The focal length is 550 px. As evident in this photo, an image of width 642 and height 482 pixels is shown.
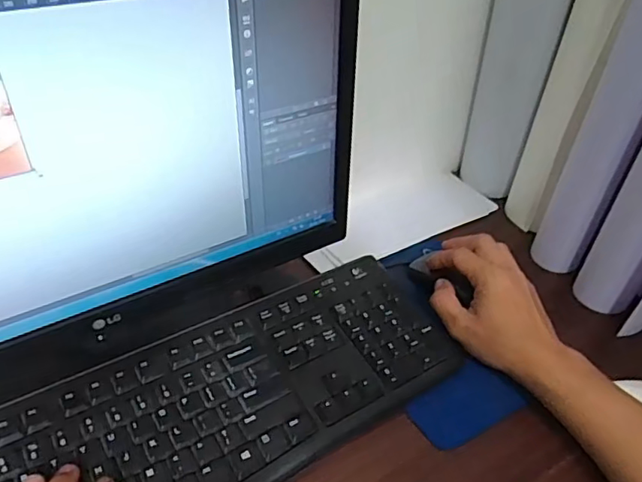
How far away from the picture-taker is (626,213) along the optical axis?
51.5 centimetres

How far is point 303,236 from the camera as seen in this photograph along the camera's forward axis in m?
0.497

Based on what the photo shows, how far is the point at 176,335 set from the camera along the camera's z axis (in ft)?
1.520

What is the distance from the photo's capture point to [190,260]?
0.422 m

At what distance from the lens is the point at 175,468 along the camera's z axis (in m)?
0.387

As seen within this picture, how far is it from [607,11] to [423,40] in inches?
7.73

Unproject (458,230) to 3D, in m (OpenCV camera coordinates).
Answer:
(0.173, -0.013, 0.684)

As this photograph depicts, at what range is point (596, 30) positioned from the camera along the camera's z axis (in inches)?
20.19

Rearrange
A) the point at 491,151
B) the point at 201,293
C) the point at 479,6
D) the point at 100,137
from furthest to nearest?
1. the point at 491,151
2. the point at 479,6
3. the point at 201,293
4. the point at 100,137

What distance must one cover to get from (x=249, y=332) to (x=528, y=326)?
0.242 m

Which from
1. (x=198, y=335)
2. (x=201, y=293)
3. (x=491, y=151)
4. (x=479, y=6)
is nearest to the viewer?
(x=198, y=335)

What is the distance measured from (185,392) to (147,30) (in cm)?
26.2

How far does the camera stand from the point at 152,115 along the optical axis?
0.366 metres

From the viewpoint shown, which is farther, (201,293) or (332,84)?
(201,293)

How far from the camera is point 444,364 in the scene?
0.481 meters

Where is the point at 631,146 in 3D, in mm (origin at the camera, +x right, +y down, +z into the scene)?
(284, -86, 495)

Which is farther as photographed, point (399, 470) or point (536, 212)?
point (536, 212)

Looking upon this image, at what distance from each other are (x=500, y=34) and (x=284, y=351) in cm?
42.1

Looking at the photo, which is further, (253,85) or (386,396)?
(386,396)

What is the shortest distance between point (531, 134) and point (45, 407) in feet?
1.834

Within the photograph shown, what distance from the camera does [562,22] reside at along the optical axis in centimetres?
55.8

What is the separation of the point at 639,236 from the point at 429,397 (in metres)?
0.252

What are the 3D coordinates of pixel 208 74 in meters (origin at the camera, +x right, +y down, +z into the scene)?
(-0.073, -0.108, 0.363)
